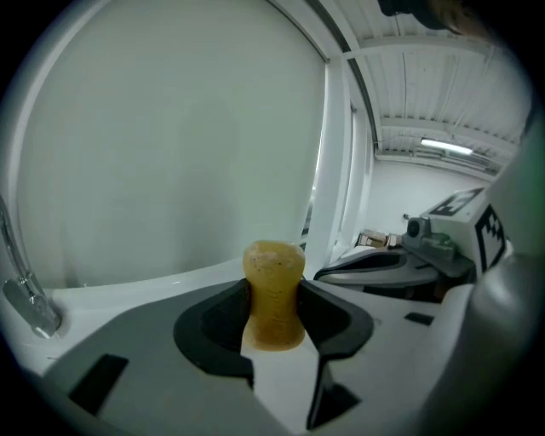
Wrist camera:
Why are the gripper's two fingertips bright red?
The gripper's fingertips are black, not bright red.

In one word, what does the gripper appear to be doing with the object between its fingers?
Grasping

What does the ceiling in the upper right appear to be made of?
Corrugated metal panels

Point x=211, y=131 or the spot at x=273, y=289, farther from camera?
That would be point x=211, y=131.

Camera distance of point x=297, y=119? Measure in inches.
I'd say 28.0 in.

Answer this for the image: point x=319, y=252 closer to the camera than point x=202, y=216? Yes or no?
no

